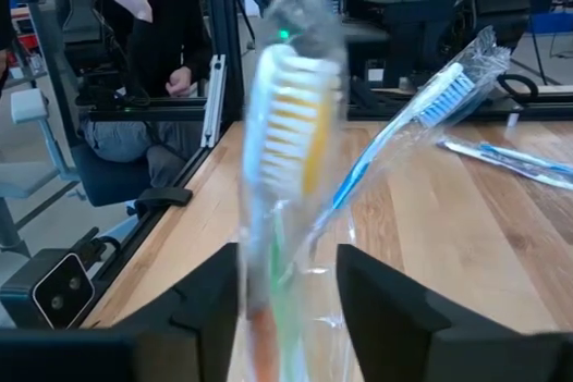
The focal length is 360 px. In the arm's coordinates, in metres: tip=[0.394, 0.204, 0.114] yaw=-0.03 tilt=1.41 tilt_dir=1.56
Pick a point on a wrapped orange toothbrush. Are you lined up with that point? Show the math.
Wrapped orange toothbrush: at (282, 143)
Where the gripper would land if lowered straight down: (289, 256)
Error right in the image ~ 0.000 m
Error up in the image ~ 0.006 m
Image right, in the arm's axes = (cos(yaw), sin(yaw)) = (cos(-0.03), sin(-0.03)) = (1.000, -0.030)
Image up, in the arm's axes = (-sin(yaw), cos(yaw)) = (0.030, 1.000)
Move = error right * image right + error up * image up = 0.000 * (1.000, -0.030) + 0.006 * (0.030, 1.000) = (0.000, 0.006) m
Target = tip + move = (0.394, 0.204) + (0.000, 0.006) = (0.394, 0.210) m
Length of the move = sqrt(0.000**2 + 0.006**2) = 0.006 m
Lined up (within 0.02 m)? 0.006 < 0.02, so yes
